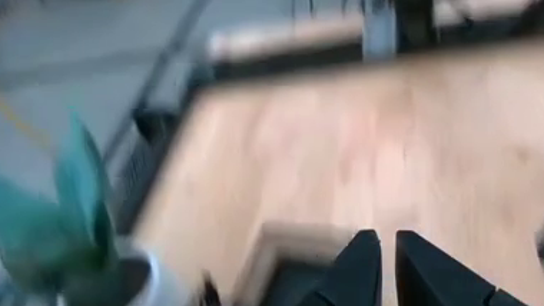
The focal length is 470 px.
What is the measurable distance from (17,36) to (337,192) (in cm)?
402.7

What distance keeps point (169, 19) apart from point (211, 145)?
2.77 meters

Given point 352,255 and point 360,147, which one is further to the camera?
point 360,147

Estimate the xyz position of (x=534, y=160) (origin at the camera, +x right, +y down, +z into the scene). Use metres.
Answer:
(0.282, 0.008, 0.463)

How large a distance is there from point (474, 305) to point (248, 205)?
50.6cm

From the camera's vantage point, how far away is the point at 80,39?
11.386 feet

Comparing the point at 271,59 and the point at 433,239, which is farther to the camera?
the point at 271,59

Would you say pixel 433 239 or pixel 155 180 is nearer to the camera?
pixel 433 239

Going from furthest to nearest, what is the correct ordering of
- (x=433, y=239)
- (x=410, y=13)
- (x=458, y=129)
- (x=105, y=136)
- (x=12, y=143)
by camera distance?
(x=12, y=143) > (x=105, y=136) > (x=410, y=13) > (x=458, y=129) > (x=433, y=239)

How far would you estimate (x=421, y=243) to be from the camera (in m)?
0.09

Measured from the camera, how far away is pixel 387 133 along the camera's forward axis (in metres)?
0.57

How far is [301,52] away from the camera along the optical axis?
750 mm

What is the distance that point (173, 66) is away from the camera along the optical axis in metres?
2.75

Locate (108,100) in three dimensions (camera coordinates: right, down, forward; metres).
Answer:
(-0.883, -0.284, 2.699)

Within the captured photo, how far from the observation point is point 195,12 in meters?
3.21

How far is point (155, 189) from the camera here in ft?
2.12

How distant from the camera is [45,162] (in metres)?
2.45

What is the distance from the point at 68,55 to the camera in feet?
10.93

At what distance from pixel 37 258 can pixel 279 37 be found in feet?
1.80

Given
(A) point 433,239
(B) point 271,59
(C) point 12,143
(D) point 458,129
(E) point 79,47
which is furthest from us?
(E) point 79,47

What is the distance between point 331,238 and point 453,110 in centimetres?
24.8

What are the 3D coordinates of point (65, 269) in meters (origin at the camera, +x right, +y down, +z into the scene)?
(-0.153, 0.088, 0.369)

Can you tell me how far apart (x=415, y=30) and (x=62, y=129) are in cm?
237.1
